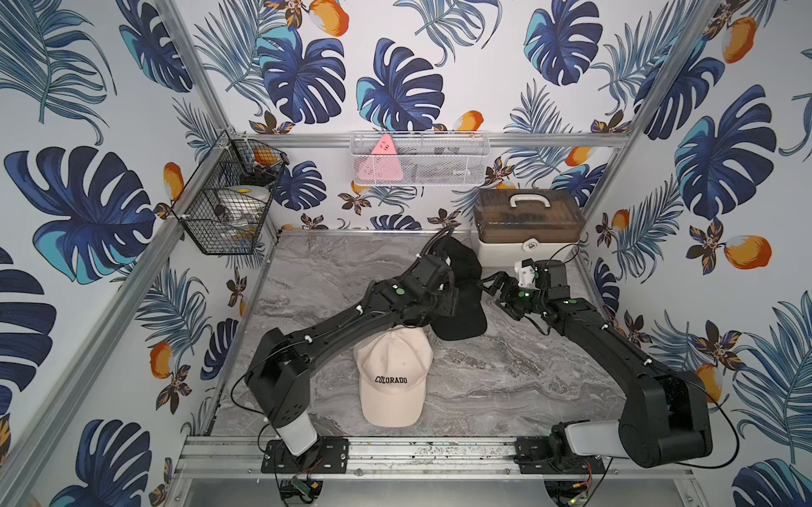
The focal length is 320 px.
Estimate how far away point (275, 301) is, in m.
1.040
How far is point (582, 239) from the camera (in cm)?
123.0
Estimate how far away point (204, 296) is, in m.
0.860
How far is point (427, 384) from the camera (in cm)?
86.5
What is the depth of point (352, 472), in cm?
74.2
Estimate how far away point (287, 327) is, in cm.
98.5
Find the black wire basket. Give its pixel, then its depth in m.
(223, 212), 0.858 m
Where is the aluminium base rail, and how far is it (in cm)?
(381, 458), 77.0 cm
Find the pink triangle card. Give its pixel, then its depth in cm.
(381, 165), 88.5 cm
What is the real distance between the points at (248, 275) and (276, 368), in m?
0.706
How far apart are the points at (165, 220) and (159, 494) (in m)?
0.603
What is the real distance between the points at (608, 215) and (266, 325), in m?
1.186
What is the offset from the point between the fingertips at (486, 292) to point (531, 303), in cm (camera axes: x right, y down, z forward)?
7.1, 1.5, -13.5
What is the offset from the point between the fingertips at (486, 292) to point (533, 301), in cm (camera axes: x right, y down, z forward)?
7.3, 0.8, -14.4
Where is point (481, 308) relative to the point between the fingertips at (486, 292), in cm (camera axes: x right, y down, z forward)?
2.0, 6.3, 15.3
